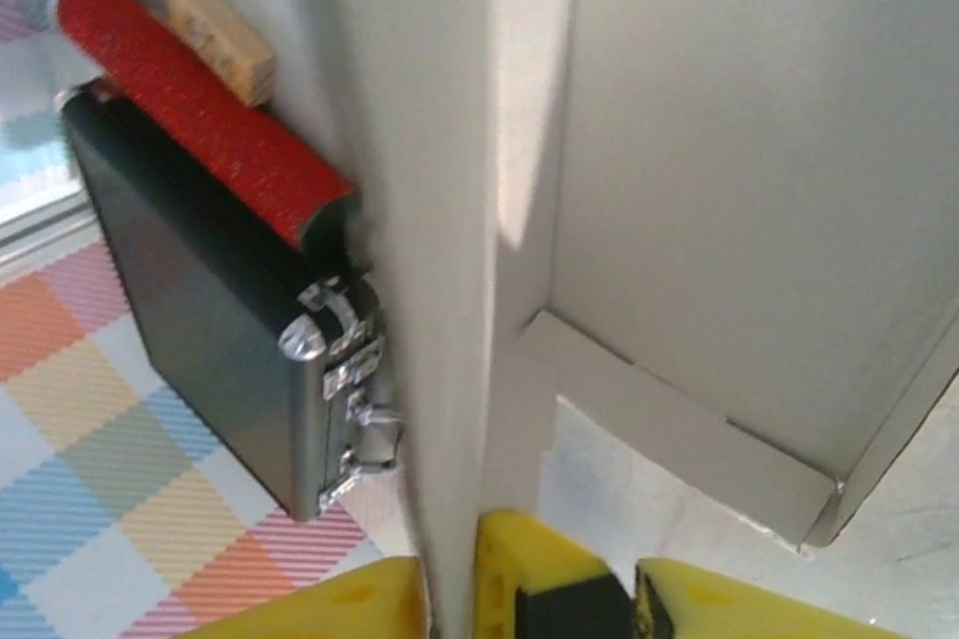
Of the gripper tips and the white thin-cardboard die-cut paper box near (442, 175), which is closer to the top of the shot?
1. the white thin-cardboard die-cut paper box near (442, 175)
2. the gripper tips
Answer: 1. the white thin-cardboard die-cut paper box near (442, 175)
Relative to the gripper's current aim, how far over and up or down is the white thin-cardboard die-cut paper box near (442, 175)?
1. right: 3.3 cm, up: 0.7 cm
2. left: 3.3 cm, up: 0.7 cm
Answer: 2. left: 3.3 cm, up: 0.7 cm
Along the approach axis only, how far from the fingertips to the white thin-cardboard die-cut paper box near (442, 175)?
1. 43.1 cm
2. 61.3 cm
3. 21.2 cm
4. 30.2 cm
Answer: 3. 21.2 cm
